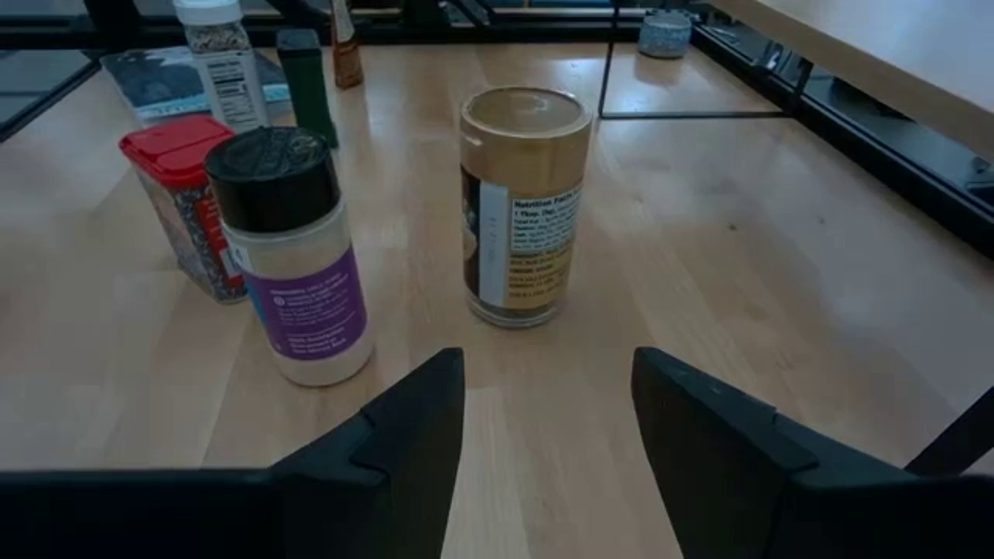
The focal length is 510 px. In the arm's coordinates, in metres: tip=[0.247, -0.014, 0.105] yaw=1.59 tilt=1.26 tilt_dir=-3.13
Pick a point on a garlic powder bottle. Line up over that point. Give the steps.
Garlic powder bottle: at (295, 253)
Spot straight below the gripper: below the picture
Error right in the picture ≈ -0.087 m
Error up in the picture ≈ 0.077 m
Picture right, in the arm's axes = (cos(yaw), sin(yaw)) = (cos(1.59), sin(1.59)) = (-0.019, 1.000)
Picture up, in the arm's axes = (-sin(yaw), cos(yaw)) = (-1.000, -0.019)
Move = error right × picture right + error up × picture up = -0.087 × (-0.019, 1.000) + 0.077 × (-1.000, -0.019) = (-0.075, -0.088) m
New position = tip + move = (0.247, -0.014) + (-0.075, -0.088) = (0.172, -0.102) m
Length of the move = √((-0.075)² + (-0.088)²) = 0.116 m
Lined up before moving (within 0.02 m)? 0.116 ≥ 0.02, so no
